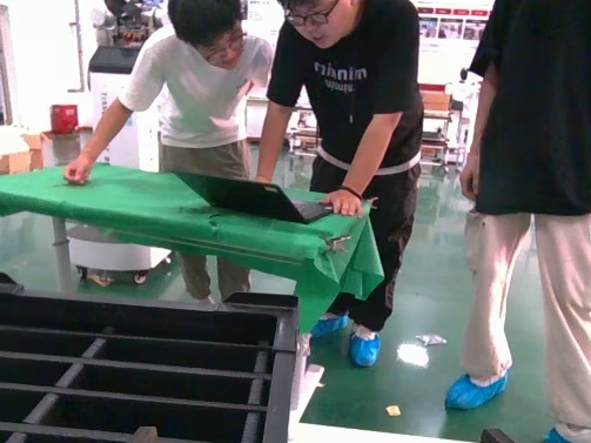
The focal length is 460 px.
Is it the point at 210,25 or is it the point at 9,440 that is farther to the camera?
the point at 210,25

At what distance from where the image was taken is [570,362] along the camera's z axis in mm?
1312

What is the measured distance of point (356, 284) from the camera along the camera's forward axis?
1338mm

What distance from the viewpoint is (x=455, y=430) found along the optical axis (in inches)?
60.03

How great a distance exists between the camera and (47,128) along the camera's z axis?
6.710 metres

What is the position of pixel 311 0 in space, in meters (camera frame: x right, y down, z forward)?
(0.037, -0.507, 1.085)

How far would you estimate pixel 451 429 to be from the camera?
153.0 centimetres

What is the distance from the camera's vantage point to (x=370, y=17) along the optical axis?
1.237 metres

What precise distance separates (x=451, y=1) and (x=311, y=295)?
6276mm

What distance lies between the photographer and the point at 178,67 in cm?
143.5

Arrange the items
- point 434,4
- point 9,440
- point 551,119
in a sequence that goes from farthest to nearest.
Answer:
point 434,4 > point 551,119 > point 9,440

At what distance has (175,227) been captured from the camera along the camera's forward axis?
111.2 cm

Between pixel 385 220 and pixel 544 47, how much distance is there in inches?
26.79

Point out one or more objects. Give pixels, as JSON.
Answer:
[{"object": "laptop", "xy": [253, 196]}, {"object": "green-draped table", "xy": [175, 216]}]

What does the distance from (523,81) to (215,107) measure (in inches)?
35.37

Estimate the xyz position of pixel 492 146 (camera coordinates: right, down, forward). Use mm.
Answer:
(554, -210, 1316)

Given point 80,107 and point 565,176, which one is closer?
point 565,176

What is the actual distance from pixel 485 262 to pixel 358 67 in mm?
687
